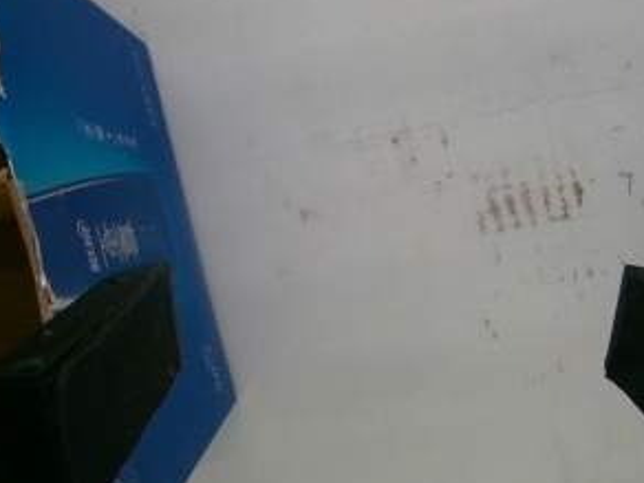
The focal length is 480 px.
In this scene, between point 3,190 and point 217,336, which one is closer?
point 3,190

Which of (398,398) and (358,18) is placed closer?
(358,18)

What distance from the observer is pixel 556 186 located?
30.7 cm

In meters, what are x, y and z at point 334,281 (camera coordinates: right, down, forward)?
(0.009, 0.027, 0.324)

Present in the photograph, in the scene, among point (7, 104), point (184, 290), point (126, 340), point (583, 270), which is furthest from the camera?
point (583, 270)

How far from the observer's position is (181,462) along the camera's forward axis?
238 millimetres

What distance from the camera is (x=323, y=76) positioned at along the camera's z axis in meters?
0.311

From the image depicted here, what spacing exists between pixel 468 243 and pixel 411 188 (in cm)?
5.3

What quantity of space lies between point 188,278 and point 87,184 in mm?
106

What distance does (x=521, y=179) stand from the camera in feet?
1.012

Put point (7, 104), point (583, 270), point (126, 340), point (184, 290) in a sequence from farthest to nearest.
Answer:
1. point (583, 270)
2. point (184, 290)
3. point (7, 104)
4. point (126, 340)

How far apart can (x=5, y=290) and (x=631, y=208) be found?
1.269 ft

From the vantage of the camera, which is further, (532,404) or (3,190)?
(532,404)

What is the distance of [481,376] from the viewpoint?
0.325m

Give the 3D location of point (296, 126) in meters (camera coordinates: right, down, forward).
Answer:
(-0.016, -0.075, 0.315)

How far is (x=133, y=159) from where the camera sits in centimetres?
25.6

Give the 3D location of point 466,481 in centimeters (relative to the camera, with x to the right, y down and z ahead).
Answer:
(10.3, 17.2, 33.4)

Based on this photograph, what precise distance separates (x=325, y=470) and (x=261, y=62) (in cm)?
28.4

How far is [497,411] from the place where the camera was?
0.326 m

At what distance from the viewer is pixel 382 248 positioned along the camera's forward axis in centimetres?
32.0

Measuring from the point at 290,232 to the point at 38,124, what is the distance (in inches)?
6.65

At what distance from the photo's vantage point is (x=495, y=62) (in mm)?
302

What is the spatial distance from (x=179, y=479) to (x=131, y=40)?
0.248 meters
